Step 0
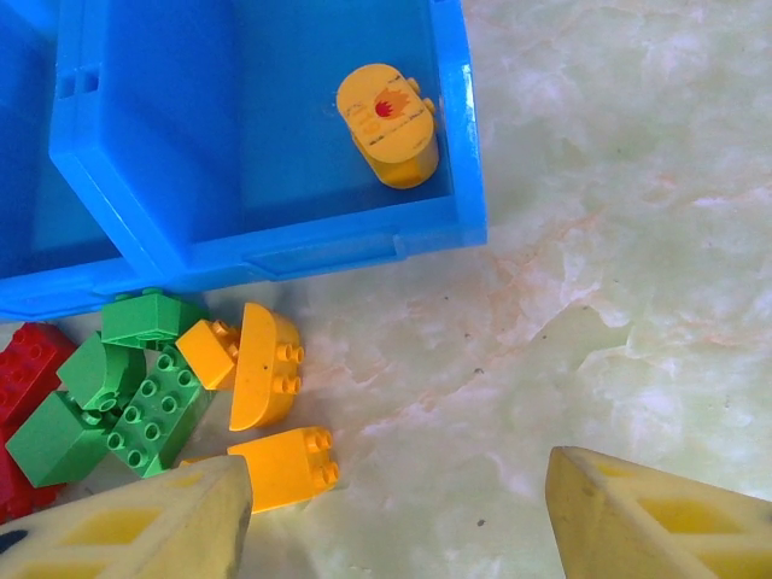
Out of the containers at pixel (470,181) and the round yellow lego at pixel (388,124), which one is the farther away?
The round yellow lego.
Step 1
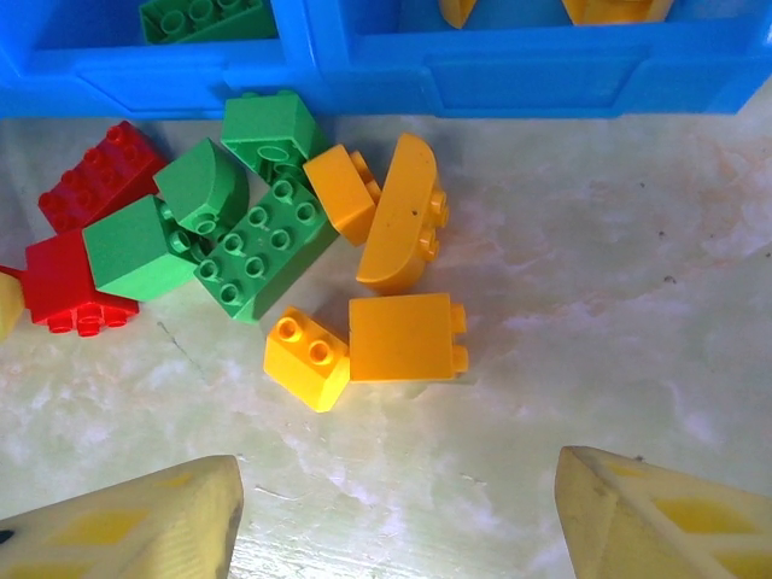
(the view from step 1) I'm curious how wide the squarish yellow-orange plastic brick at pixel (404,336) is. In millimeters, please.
40 mm.
